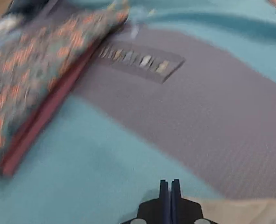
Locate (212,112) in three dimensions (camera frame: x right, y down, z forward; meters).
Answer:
(0.065, -0.001, 0.168)

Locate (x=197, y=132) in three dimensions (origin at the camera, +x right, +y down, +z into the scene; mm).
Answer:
(48, 17, 156)

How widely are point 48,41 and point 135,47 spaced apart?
0.143m

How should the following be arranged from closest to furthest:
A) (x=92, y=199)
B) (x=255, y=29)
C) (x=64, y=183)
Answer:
(x=92, y=199) < (x=64, y=183) < (x=255, y=29)

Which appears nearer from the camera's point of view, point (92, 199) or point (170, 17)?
point (92, 199)

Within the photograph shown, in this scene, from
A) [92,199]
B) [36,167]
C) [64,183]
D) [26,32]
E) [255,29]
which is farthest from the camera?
[26,32]

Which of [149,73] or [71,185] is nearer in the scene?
[71,185]

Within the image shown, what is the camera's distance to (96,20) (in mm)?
295

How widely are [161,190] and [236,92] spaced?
0.129 meters

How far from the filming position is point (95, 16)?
0.307 metres

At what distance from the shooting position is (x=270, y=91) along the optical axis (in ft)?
0.592

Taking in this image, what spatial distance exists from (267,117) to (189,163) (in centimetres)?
9.5

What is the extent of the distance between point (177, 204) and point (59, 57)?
228 millimetres

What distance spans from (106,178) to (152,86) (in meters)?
0.102

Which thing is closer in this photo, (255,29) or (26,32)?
(255,29)

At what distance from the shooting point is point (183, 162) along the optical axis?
14.0 cm

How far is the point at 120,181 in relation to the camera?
144 millimetres

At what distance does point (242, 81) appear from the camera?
18.8cm

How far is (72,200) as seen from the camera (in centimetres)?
14.6

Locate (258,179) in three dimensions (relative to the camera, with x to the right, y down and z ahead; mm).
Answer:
(91, 50, 125)

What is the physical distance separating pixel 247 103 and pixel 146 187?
12.3cm

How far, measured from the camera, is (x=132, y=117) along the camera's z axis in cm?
18.5

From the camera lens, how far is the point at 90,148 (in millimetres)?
179
